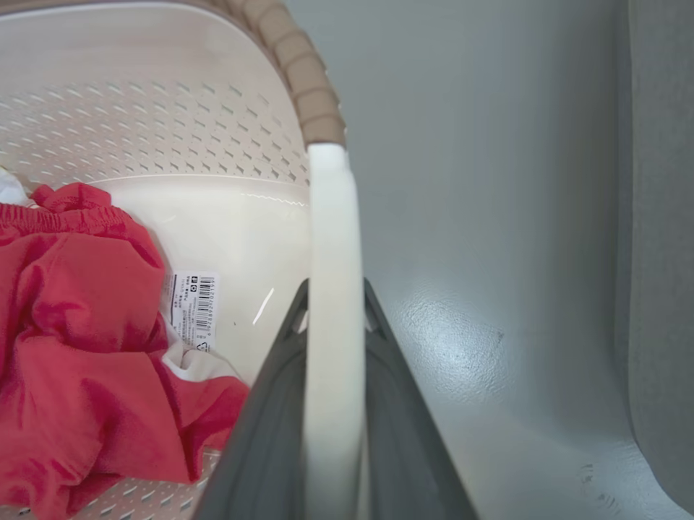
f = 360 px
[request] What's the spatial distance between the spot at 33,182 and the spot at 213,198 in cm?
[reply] Approximately 13.1 centimetres.
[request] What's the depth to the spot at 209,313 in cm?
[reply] Approximately 21.9 centimetres.
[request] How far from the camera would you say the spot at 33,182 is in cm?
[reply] Approximately 22.7 centimetres.
